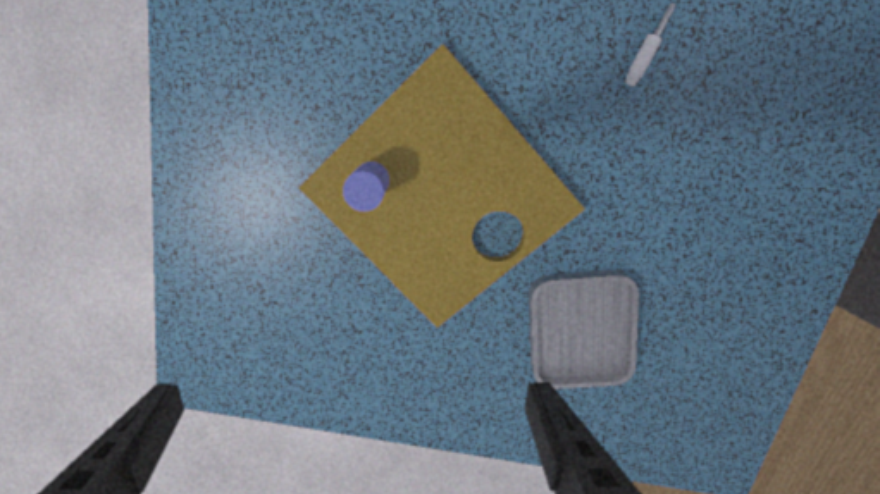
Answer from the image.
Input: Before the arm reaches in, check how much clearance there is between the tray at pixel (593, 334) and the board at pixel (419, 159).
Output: Roughly 0.8 in.
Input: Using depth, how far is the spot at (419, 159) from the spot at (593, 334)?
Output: Roughly 6.5 in.
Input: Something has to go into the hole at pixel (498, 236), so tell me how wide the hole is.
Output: Roughly 1.3 in.
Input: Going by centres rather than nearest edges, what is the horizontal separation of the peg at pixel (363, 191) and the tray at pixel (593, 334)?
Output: Roughly 6.7 in.
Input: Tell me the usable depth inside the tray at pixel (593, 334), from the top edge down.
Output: Roughly 0.3 in.
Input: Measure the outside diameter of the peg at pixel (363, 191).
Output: Roughly 0.9 in.
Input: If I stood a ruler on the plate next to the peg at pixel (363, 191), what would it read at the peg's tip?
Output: Roughly 1.5 in.
